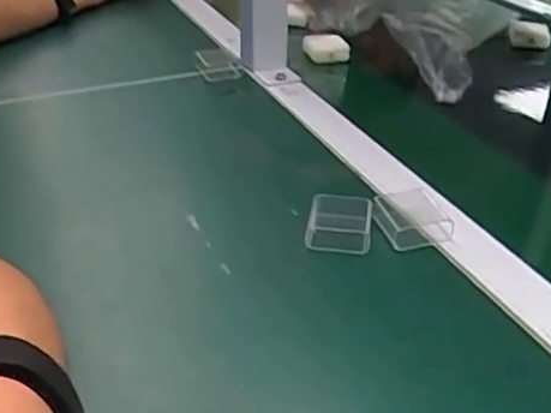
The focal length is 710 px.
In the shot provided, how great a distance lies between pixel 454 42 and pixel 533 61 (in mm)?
622

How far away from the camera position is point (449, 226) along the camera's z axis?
0.484m

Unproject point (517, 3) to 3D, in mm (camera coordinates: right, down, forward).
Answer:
(360, -302, 1062)

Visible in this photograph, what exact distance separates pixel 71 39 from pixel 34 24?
0.238 feet

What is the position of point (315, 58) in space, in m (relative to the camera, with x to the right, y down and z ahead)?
(0.047, -0.175, 0.839)

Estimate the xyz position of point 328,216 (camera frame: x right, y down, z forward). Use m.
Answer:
(0.037, 0.007, 0.500)

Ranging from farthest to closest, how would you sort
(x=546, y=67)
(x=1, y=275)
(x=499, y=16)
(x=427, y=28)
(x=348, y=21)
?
(x=348, y=21) > (x=427, y=28) > (x=499, y=16) > (x=546, y=67) > (x=1, y=275)

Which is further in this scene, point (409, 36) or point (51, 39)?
point (409, 36)

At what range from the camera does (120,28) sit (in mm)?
950

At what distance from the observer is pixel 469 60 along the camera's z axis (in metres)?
1.426

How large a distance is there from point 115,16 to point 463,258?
2.277ft

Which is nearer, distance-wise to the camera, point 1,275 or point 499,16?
point 1,275

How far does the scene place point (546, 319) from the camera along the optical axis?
1.416 ft

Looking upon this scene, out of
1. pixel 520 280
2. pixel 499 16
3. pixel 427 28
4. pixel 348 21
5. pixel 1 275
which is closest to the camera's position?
pixel 1 275

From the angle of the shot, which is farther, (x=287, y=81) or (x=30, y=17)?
(x=30, y=17)

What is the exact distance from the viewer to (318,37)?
2.697ft

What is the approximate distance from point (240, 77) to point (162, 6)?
32.9cm

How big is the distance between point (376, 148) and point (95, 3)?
634mm

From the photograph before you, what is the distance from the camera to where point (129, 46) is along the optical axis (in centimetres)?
87.6

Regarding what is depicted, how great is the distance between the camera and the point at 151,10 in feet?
3.351

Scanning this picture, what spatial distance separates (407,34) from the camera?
55.71 inches

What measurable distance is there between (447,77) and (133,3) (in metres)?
0.684

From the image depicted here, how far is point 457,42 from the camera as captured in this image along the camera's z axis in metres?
1.402
